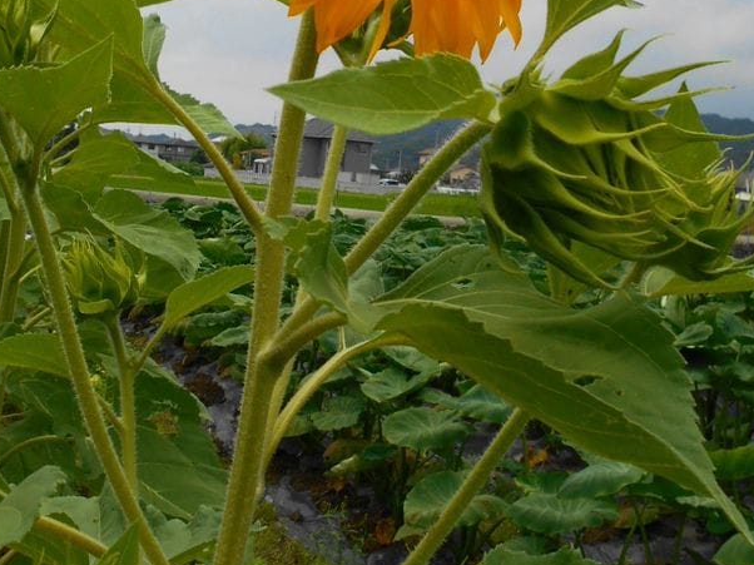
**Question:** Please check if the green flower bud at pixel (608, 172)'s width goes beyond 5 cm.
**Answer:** Yes.

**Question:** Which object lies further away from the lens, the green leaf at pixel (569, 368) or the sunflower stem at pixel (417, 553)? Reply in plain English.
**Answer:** The more distant is the sunflower stem.

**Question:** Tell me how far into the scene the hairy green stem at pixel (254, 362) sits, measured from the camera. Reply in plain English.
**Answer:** The camera is 67.4 cm from the hairy green stem at pixel (254, 362).

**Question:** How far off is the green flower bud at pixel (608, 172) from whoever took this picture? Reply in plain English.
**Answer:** Roughly 56.9 cm from the viewpoint.

